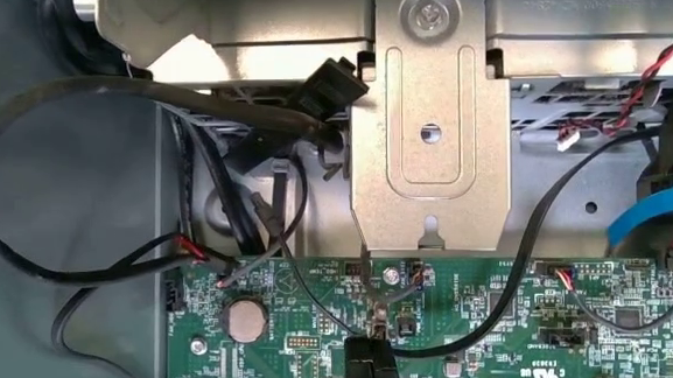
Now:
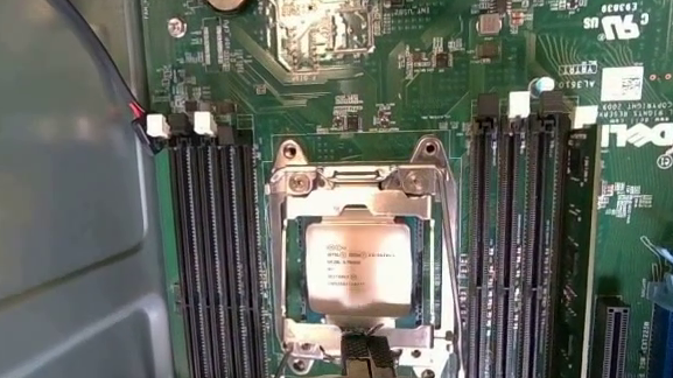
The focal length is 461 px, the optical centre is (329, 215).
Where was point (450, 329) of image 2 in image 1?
out of view
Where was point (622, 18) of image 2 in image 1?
[547, 370]
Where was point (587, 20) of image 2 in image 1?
[522, 370]
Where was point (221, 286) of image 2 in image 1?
out of view
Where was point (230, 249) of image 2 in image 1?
out of view
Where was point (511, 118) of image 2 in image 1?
out of view
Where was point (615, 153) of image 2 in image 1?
out of view
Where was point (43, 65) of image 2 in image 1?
out of view
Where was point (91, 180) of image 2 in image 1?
out of view
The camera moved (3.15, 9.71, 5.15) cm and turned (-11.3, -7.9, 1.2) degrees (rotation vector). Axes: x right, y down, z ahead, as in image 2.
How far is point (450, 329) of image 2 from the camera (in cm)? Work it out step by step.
In image 1: out of view, so can't triangulate
Depth ≈ 18.6 cm
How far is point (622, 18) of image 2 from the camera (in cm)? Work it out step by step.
In image 1: (547, 370)
Lens distortion: small
Corrected for the turn = (547, 370) rotated by (11.3, 7.9, -1.2) degrees = (621, 276)
Shift in y = 276 - 18 = 258 px
Pixels from centre = 276 - 215 = 61 px
Depth = (focal length × move down - pixels from centre × move ahead) / shift = (461 × 9.71 - 61 × 5.15) / 258 = (4476.31 - 314.15) / 258 = 4162.16 / 258 = 16.1 cm
